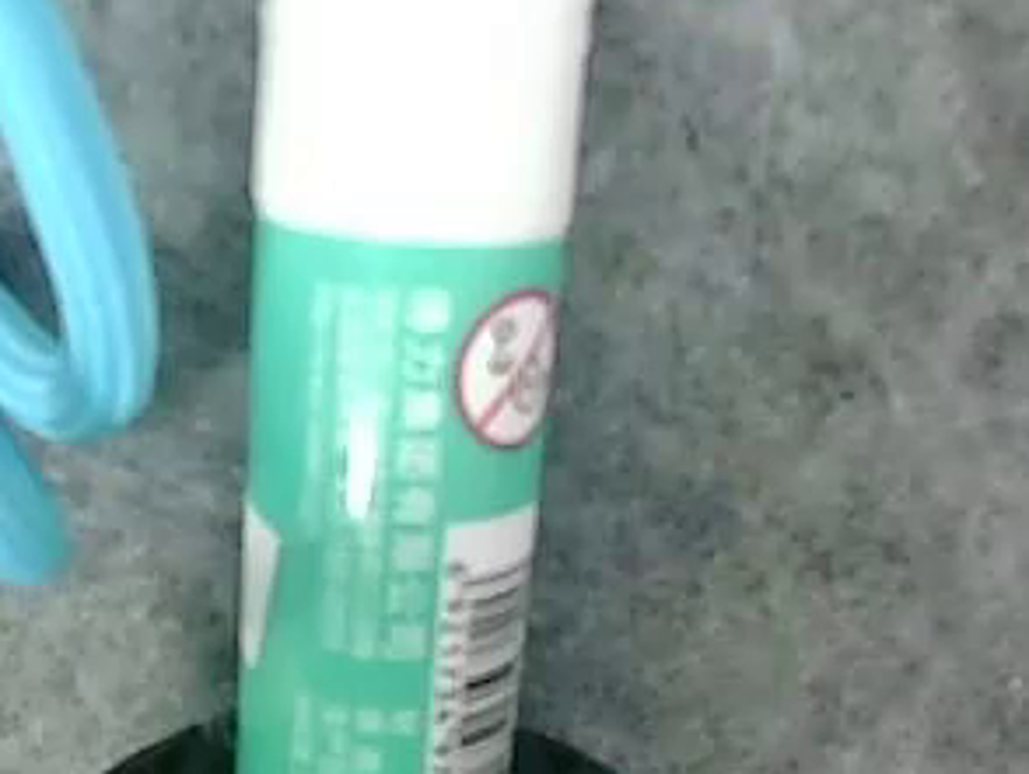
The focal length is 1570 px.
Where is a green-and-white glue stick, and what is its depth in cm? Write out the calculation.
Pixel: (383, 565)
Endpoints: (249, 454), (542, 471)
Span in pixels = sqrt((542 - 249)^2 + (471 - 454)^2) = 293 px
Actual span: about 2.0 cm
Distance = focal length * actual span / span in pixels = 1570 * 2.0 / 293 = 10.7 cm
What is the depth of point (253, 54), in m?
0.11
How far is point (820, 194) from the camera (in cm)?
11.4
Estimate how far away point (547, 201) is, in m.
0.10
